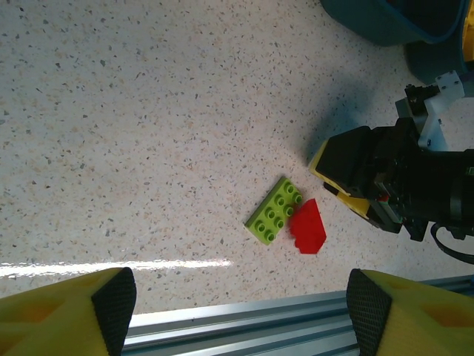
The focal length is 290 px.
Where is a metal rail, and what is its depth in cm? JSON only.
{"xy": [296, 326], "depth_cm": 34.4}
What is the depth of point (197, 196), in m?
0.25
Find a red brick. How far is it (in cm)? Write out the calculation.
Pixel: (306, 226)
Edges: (300, 207), (314, 254)
Apparent size = sqrt((314 - 300)**2 + (254 - 207)**2) = 49 px
Physical size ~ 5.3 cm
Distance from the camera = focal length * physical size / apparent size = 290 * 5.3 / 49 = 31.4 cm
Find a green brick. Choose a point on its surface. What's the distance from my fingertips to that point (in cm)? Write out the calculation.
Where the fingertips would meet: at (240, 283), depth ~ 9.3 cm
Green brick: at (274, 211), depth ~ 27.9 cm
Ahead = object depth - fingertip depth = 27.9 - 9.3 = 18.6 cm
Right of the fingertips ~ 3.5 cm
Down from the fingertips ~ -0.1 cm
Distance = sqrt(ahead**2 + right**2 + down**2) = sqrt(18.6**2 + 3.5**2 + (-0.1)**2) = 18.9 cm
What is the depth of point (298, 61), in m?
0.29
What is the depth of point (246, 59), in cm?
25.8
